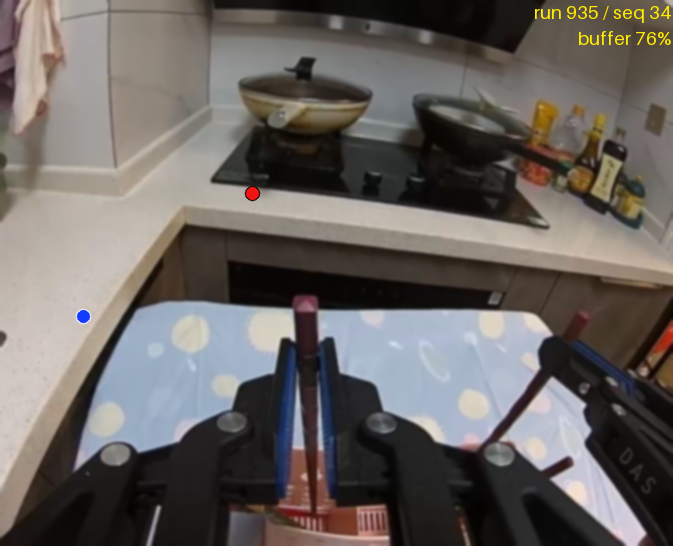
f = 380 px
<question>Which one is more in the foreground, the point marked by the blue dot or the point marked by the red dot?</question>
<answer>The point marked by the blue dot.</answer>
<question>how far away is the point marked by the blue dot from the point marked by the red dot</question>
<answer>41.4 cm.</answer>
